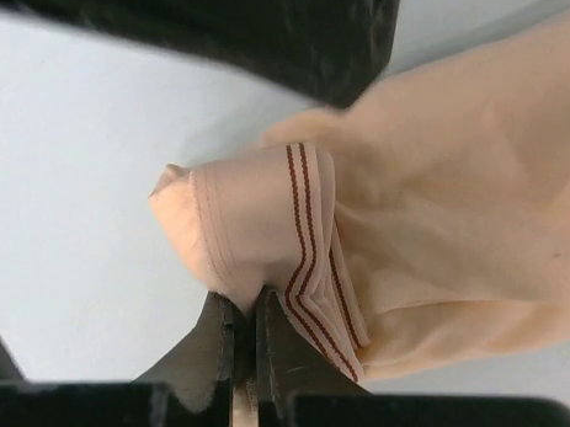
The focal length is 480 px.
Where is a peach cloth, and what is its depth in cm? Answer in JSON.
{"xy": [441, 222], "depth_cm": 14.7}
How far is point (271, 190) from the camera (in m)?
0.131
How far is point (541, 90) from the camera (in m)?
0.137
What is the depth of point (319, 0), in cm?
6.6
